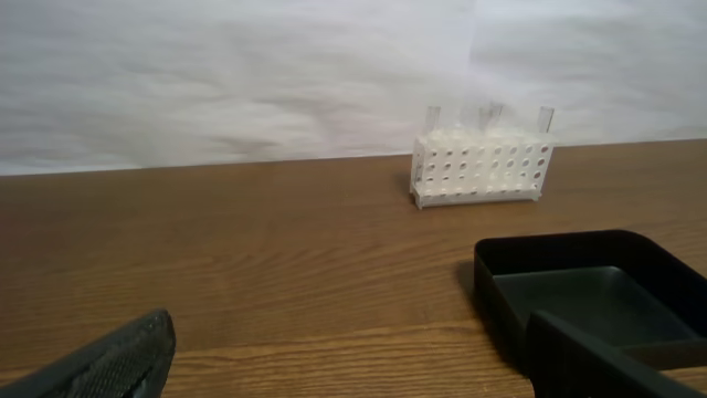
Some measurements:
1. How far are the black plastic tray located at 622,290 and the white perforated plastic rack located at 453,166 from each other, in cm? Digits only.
22.0
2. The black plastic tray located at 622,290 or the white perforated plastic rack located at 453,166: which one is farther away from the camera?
white perforated plastic rack
